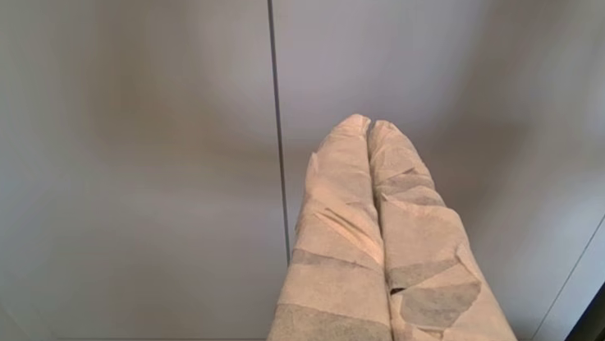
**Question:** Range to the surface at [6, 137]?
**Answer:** 621 millimetres

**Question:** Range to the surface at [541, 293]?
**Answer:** 895 millimetres

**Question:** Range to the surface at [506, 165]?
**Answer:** 674 millimetres

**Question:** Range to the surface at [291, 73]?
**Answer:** 570 millimetres

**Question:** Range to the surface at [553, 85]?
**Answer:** 585 millimetres

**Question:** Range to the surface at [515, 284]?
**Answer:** 873 millimetres

